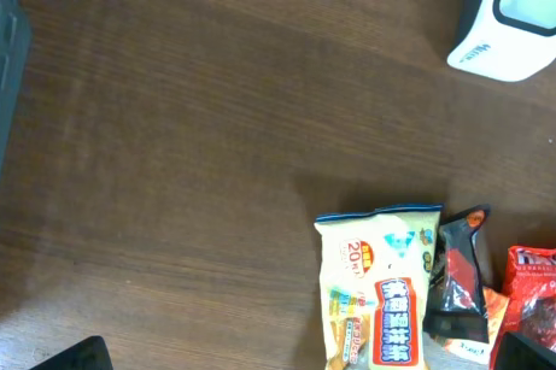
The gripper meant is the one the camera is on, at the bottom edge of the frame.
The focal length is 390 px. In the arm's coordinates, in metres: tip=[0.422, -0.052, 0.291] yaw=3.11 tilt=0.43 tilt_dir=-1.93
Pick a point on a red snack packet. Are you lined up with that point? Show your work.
Red snack packet: pixel (548, 285)
Where the gripper would land: (261, 236)
Error right in the image ~ 0.292 m
Error up in the image ~ -0.048 m
Image right, in the arm's axes = (cos(yaw), sin(yaw)) = (cos(3.11), sin(3.11)) = (-1.000, 0.032)
Image up, in the arm's axes = (-sin(yaw), cos(yaw)) = (-0.032, -1.000)
Move = error right * image right + error up * image up = 0.292 * (-1.000, 0.032) + (-0.048) * (-0.032, -1.000) = (-0.290, 0.057) m
New position = tip + move = (0.422, -0.052) + (-0.290, 0.057) = (0.132, 0.005) m
Distance to move = sqrt((-0.290)**2 + 0.057**2) = 0.296 m
Lined up (within 0.02 m)? 0.296 >= 0.02, so no
